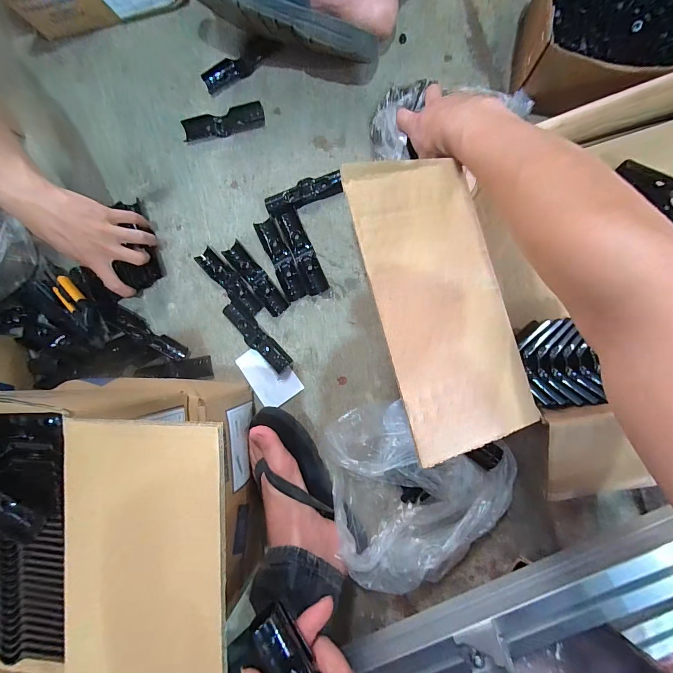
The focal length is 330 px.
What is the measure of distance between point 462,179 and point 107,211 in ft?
1.555

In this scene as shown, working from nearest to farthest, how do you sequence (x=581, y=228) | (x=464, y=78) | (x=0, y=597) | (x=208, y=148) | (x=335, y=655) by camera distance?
1. (x=581, y=228)
2. (x=335, y=655)
3. (x=0, y=597)
4. (x=464, y=78)
5. (x=208, y=148)

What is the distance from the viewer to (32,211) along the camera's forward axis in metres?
0.397

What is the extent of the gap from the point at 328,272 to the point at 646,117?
0.393 metres

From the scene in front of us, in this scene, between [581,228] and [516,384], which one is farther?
[516,384]

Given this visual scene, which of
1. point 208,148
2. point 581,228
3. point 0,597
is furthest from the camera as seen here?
point 208,148

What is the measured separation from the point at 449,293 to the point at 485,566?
1.294 ft

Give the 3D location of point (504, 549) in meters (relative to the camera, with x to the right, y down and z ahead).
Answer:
(0.225, 0.286, 0.437)

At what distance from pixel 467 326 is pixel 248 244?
347mm

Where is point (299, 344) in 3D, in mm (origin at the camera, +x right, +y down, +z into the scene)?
(-56, 13, 491)

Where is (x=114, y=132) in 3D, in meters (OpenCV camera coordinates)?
(-0.362, -0.332, 0.531)

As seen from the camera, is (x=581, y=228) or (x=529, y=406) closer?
(x=581, y=228)

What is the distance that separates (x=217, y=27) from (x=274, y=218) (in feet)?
1.029

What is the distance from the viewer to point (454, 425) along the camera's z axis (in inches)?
10.73

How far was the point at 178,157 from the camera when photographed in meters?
0.515

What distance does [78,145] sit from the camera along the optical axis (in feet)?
1.787

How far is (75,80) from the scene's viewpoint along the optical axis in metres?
0.547

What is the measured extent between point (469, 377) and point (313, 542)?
291mm

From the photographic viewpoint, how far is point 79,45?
0.556 metres

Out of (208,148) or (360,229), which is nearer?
(360,229)

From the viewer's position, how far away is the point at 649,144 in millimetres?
339

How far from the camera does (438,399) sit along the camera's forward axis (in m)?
0.273

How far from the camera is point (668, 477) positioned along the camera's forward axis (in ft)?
0.468
